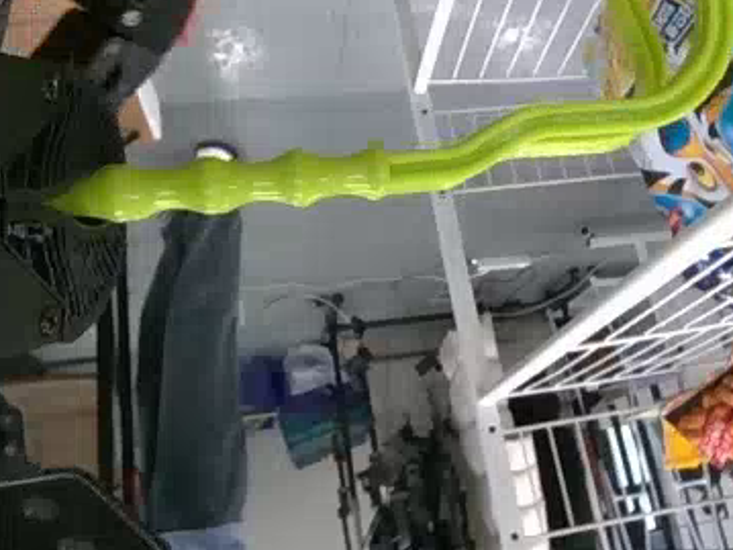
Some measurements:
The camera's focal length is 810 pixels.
| green basket handle (x, y) | (299, 185) |
| Euclidean distance the surface at (90, 168) to the surface at (31, 203) | 2 centimeters |
| estimated depth of the surface at (119, 187) | 18 centimeters |
